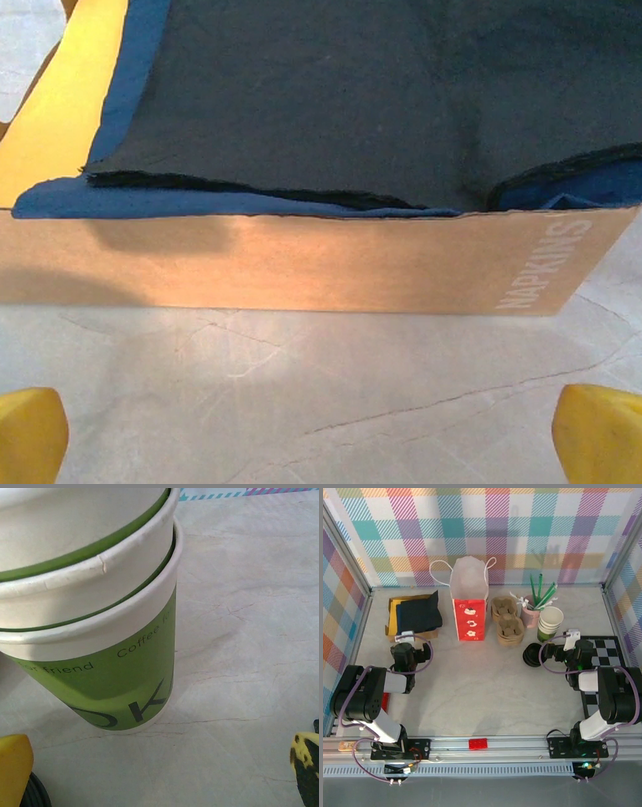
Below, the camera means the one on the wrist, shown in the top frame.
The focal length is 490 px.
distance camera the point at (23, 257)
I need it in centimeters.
~14.1 cm
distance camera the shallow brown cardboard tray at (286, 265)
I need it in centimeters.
~14.4 cm
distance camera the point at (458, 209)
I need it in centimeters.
~12.9 cm
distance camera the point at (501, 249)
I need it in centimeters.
~13.9 cm
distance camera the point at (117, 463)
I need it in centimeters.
~13.8 cm
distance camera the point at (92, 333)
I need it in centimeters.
~16.2 cm
